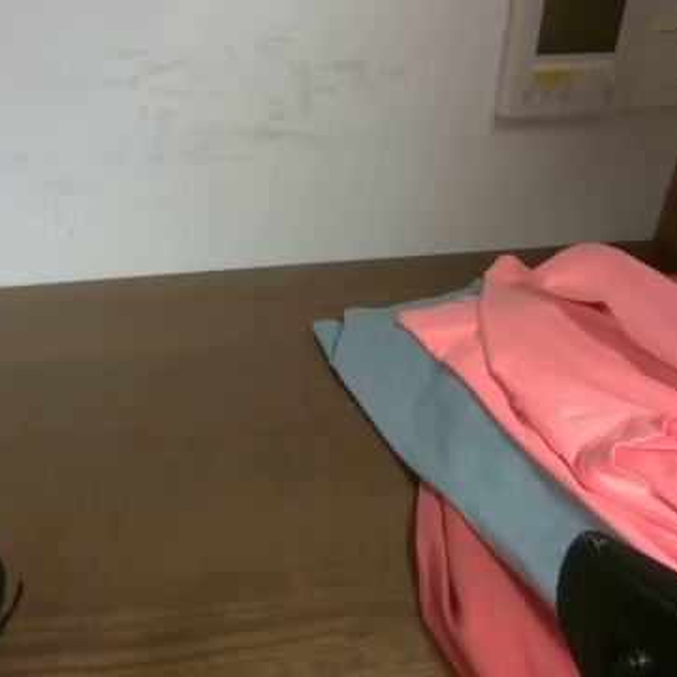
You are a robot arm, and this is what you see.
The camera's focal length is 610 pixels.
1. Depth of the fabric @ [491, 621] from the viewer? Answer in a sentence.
Along the camera's viewing axis, the fabric @ [491, 621] is 25.4 centimetres out.
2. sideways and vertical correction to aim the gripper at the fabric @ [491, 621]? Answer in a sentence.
Lining the jaws up with the fabric @ [491, 621] requires a translation of 8.9 centimetres right and 14.2 centimetres down.
